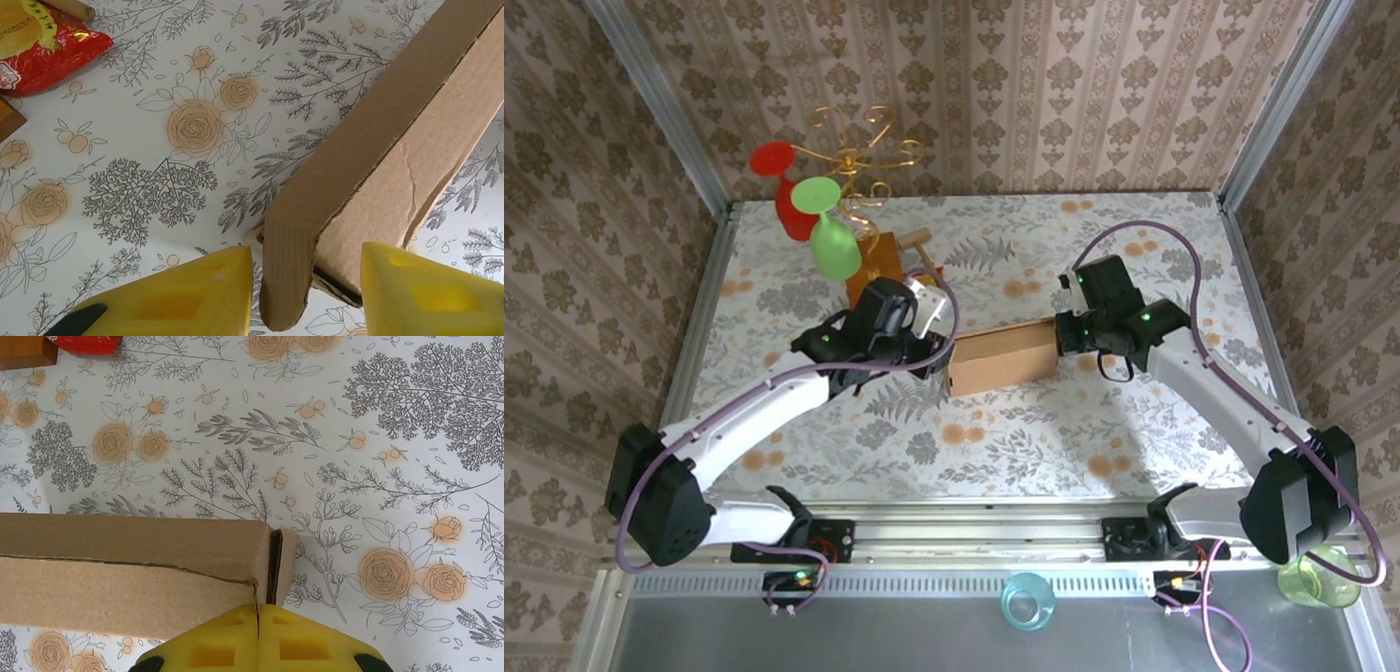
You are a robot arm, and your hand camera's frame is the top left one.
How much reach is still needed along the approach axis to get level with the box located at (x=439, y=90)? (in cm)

5.4 cm

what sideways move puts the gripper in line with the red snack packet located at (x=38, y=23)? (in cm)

left 17.8 cm

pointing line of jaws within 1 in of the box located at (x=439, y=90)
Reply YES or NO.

NO

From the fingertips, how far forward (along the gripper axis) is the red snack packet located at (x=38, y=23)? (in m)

0.179 m

